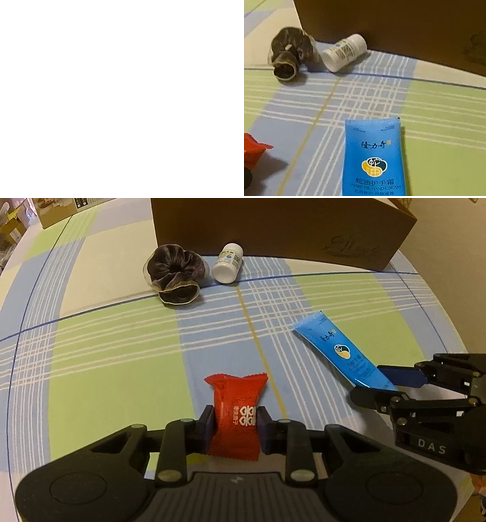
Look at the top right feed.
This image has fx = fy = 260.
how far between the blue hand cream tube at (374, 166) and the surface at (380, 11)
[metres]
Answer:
Approx. 0.199 meters
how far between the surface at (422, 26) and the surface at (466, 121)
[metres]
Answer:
Approx. 0.112 meters
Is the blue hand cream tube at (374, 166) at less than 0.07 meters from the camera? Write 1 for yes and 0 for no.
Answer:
0
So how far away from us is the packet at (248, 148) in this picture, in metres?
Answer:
Approx. 0.179 meters
